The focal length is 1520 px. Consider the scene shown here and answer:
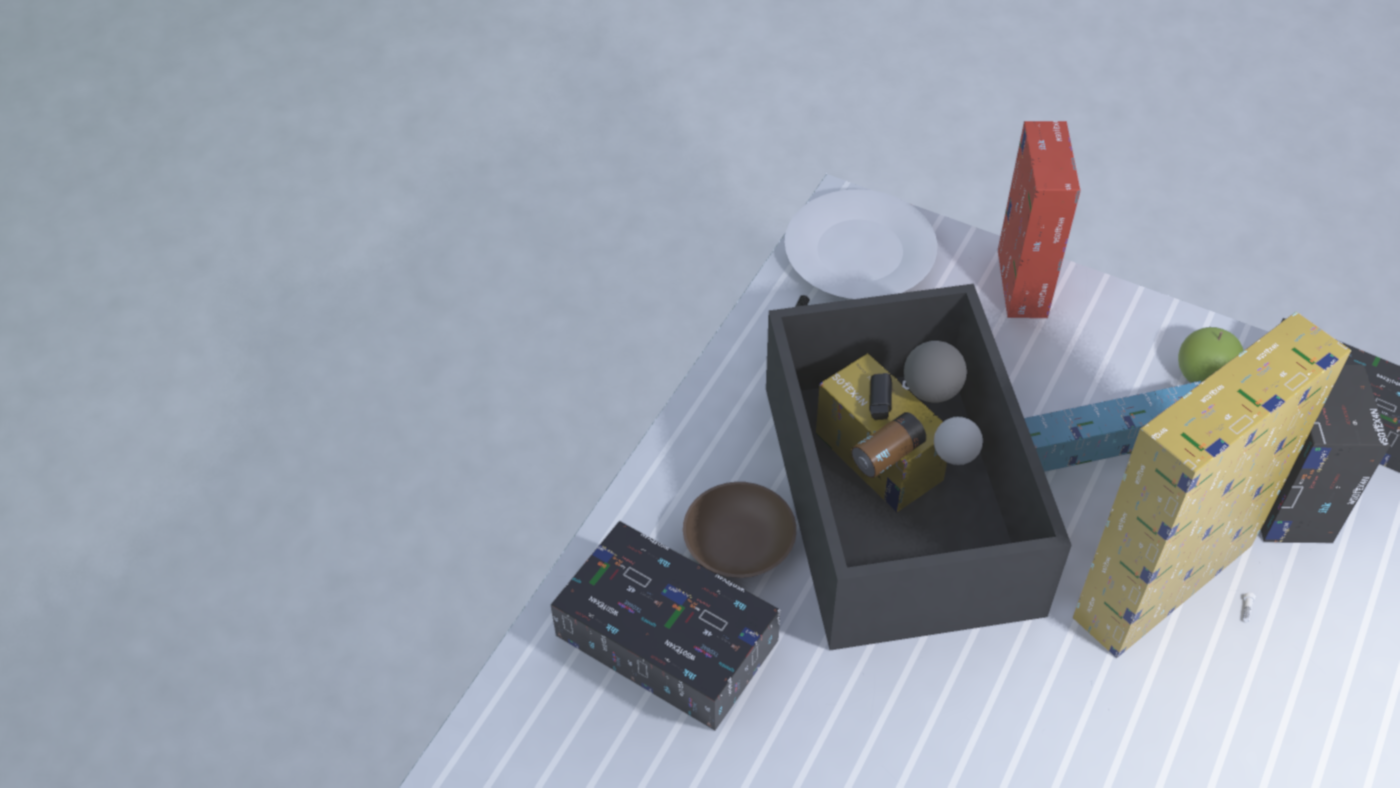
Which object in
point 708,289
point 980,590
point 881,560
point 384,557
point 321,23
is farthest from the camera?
point 321,23

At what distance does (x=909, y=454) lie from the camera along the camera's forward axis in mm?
1375

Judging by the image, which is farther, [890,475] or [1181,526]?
[890,475]

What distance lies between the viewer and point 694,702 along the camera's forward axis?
128.1cm

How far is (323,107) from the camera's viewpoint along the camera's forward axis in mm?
2754

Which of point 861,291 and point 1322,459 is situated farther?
point 861,291

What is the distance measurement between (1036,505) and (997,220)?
1317 mm

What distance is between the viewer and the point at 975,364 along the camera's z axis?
1448mm

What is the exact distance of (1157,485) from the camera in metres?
1.159

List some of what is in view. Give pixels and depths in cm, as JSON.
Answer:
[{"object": "box", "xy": [857, 423], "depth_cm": 140.5}]

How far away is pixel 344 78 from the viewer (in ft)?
9.197

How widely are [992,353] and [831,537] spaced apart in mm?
255

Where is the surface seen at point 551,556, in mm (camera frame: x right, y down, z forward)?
(-211, 231, 2156)

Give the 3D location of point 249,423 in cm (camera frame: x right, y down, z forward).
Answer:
(-68.5, 4.5, 230.9)

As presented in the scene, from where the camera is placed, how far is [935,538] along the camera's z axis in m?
1.413

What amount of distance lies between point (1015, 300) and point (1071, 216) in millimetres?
127

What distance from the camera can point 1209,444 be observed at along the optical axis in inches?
44.47
